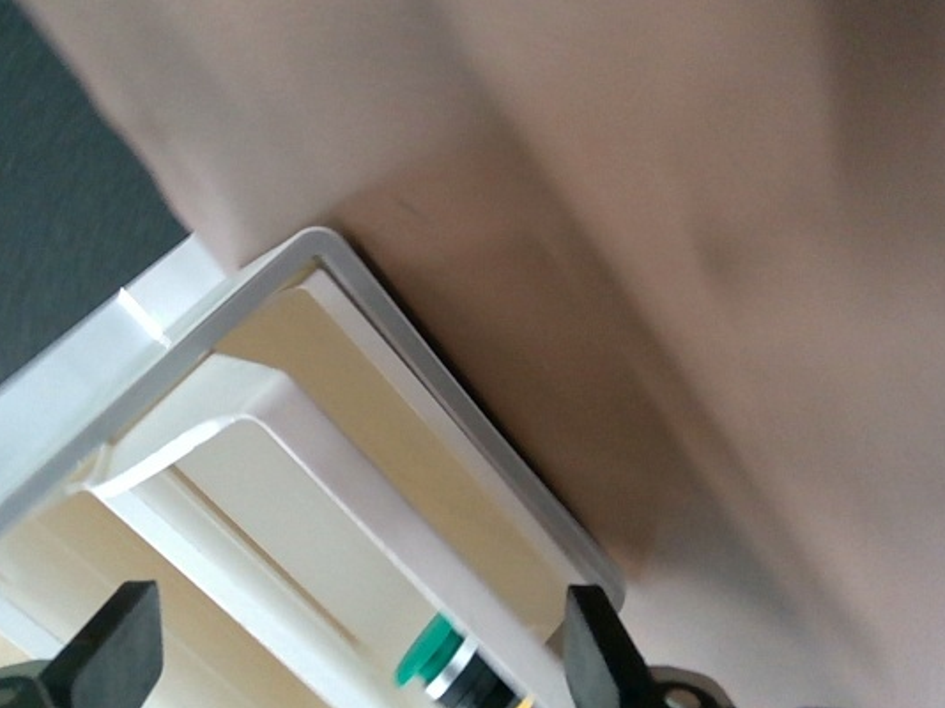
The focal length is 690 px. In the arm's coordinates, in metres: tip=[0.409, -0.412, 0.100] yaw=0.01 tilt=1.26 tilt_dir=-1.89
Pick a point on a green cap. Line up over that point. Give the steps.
Green cap: pixel (445, 646)
Going straight down, the gripper lands at: (641, 320)
Gap right in the image ~ 0.030 m, ignoring height (the point only appears left of the landing spot because of the viewpoint)
Gap up in the image ~ -0.220 m
Image right, in the arm's axes = (cos(yaw), sin(yaw)) = (cos(0.01), sin(0.01)) = (1.000, 0.010)
Image up, in the arm's axes = (-sin(yaw), cos(yaw)) = (-0.010, 1.000)
Move = gap right * image right + gap up * image up = 0.030 * (1.000, 0.010) + (-0.220) * (-0.010, 1.000) = (0.032, -0.220) m
Target = tip + move = (0.409, -0.412) + (0.032, -0.220) = (0.441, -0.632) m
Distance to move = sqrt(0.032**2 + (-0.220)**2) = 0.222 m
Lined up before the move (within 0.02 m)? 0.222 >= 0.02, so no
